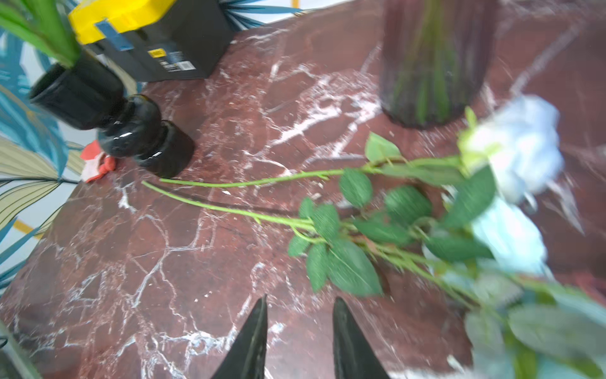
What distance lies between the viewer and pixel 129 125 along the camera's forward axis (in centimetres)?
30.9

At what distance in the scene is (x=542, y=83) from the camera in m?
0.223

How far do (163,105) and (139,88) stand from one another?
0.272 m

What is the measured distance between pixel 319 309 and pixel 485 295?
5.26 inches

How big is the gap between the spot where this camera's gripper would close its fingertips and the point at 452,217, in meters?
0.107

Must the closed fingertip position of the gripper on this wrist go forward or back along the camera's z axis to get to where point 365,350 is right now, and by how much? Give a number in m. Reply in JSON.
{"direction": "back", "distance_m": 0.030}

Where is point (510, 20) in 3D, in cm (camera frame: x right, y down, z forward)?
(27.0, -19.5, 26.8)

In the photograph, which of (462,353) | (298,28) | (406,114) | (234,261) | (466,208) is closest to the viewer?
(466,208)

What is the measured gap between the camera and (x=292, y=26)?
1.509 ft

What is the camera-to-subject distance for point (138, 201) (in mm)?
398

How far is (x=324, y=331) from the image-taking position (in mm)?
201

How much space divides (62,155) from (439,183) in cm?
82.5

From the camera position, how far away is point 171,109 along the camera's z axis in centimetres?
50.4

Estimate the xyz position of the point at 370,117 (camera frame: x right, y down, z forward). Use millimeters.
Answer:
(97, -86, 285)

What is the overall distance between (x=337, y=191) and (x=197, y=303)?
0.216m

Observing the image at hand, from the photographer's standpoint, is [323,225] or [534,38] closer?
[323,225]

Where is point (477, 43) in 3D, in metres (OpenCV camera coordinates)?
(0.146, -0.108, 0.172)

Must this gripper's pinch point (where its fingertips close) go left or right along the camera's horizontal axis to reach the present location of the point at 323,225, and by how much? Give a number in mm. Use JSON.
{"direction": "right", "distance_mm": 23}

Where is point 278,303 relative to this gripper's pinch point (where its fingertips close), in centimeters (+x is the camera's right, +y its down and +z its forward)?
(-2.1, 6.6, 13.3)

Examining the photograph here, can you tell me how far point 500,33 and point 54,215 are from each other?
0.953 metres

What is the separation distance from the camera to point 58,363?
0.303 meters

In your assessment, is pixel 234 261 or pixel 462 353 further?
pixel 234 261

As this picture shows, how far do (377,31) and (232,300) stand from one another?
1.417 ft

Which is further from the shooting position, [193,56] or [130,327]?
[193,56]

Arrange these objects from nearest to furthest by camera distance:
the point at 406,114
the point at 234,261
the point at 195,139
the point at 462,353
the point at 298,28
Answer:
the point at 462,353, the point at 406,114, the point at 234,261, the point at 195,139, the point at 298,28

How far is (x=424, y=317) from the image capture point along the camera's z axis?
17.9cm

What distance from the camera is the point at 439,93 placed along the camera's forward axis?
0.203 m
